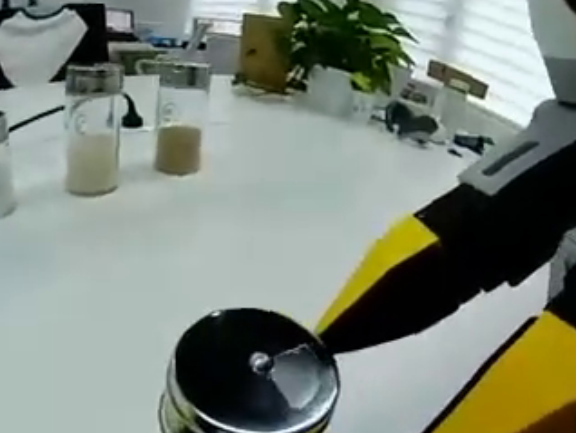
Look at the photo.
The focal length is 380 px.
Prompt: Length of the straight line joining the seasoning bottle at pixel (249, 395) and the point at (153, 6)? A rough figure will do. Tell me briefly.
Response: Roughly 516 centimeters in a straight line.

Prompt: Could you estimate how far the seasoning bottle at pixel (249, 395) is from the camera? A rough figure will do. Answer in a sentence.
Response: It's 8 centimeters away.

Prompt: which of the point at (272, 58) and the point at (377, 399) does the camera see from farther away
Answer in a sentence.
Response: The point at (272, 58) is deeper.

